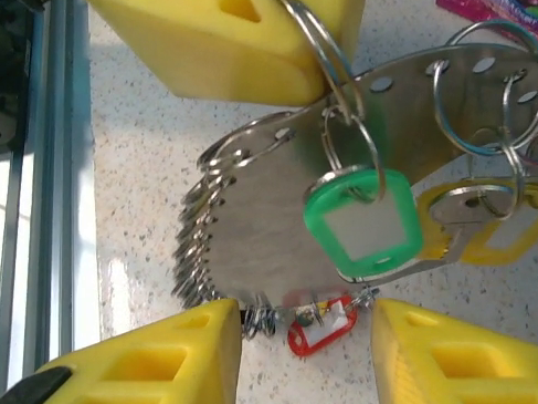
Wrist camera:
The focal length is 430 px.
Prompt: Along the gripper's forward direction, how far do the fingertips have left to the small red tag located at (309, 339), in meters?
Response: 0.113m

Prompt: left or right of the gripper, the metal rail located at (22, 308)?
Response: left

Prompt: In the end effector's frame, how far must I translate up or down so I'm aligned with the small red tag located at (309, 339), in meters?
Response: 0.134m down

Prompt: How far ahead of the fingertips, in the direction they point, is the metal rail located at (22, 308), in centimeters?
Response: 13.7cm

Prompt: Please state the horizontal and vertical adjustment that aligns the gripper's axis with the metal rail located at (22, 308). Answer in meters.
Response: 0.181m left, then 0.135m down

